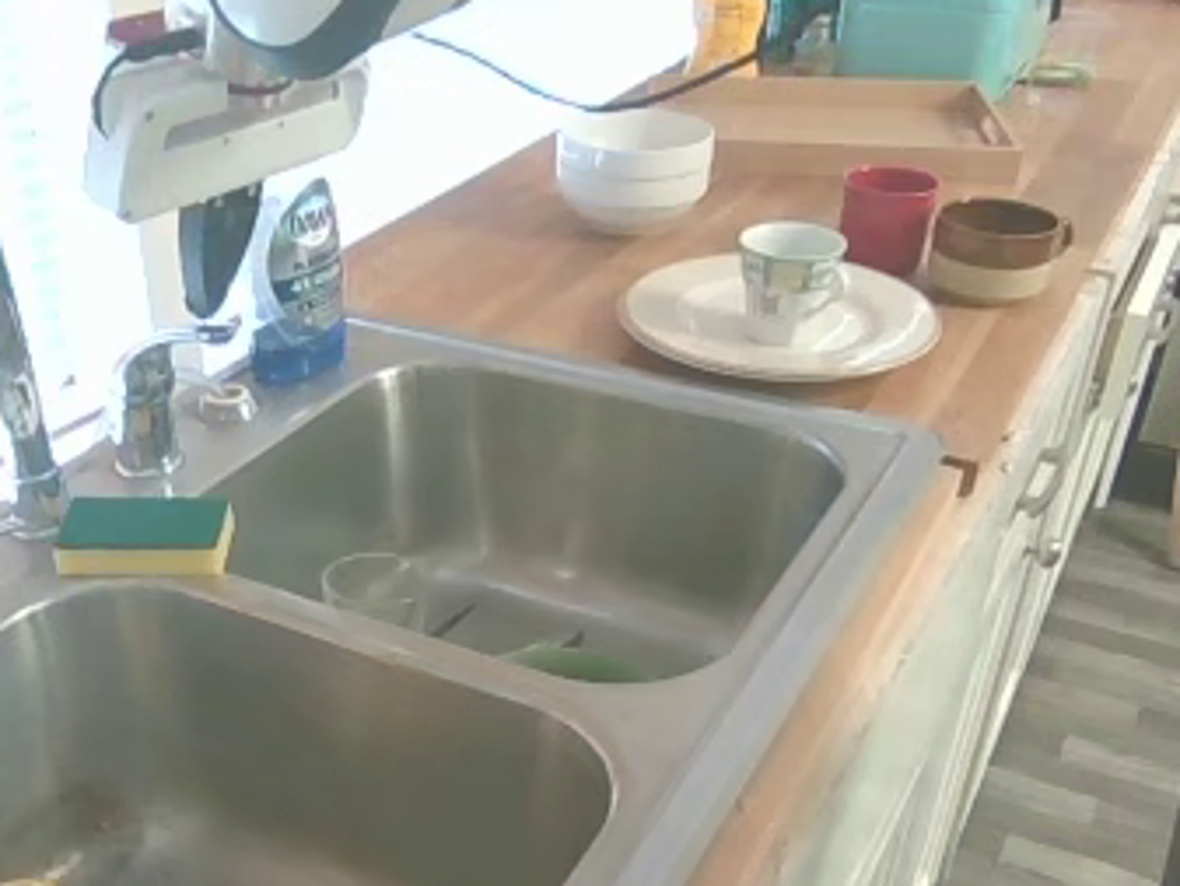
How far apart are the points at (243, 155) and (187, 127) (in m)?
0.05
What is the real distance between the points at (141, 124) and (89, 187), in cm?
5.1
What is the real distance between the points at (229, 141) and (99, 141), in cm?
8.3
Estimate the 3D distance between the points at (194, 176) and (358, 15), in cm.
20.7
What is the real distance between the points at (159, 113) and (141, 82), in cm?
1.8
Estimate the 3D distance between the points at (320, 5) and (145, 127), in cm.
16.6
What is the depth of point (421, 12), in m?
0.65
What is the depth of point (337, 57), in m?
0.63
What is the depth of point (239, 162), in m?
0.81
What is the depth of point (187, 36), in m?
0.74
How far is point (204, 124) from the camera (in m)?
0.77
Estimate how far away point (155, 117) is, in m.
0.74
